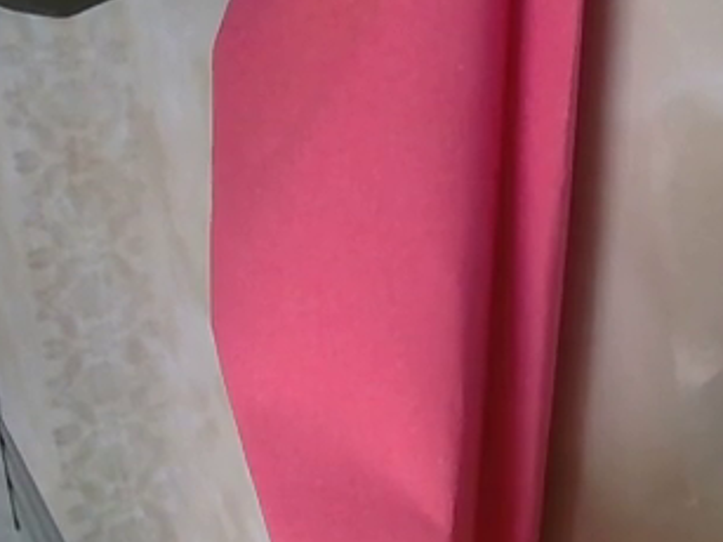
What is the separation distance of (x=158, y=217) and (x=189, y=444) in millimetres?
54

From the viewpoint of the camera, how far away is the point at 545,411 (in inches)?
3.58

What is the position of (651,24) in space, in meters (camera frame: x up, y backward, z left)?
(0.020, -0.074, -0.024)

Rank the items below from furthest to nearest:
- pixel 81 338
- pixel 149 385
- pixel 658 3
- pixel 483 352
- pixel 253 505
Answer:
pixel 81 338 → pixel 149 385 → pixel 253 505 → pixel 483 352 → pixel 658 3

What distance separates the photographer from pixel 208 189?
0.180 meters

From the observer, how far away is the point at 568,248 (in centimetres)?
8.8

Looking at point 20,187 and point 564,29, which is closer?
point 564,29

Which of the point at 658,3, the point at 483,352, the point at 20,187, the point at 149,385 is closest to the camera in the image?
the point at 658,3

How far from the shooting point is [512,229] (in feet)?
0.292

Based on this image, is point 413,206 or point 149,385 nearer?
point 413,206

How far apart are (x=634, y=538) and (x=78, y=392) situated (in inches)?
10.89

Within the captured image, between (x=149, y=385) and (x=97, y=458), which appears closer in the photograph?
(x=149, y=385)

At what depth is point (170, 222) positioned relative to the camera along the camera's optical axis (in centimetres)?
20.5

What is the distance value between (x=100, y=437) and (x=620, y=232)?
264 mm

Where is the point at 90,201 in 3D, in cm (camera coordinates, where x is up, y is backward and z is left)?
(1.9, -26.6, 7.3)

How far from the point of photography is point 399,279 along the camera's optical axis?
101 mm

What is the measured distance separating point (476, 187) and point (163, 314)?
0.484ft

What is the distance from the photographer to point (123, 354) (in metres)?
0.267

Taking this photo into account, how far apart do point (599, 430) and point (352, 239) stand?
3.7cm

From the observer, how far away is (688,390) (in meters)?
0.077

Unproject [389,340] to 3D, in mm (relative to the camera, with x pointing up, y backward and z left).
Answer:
(-8, -105, -3)

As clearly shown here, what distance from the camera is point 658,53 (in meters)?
0.074
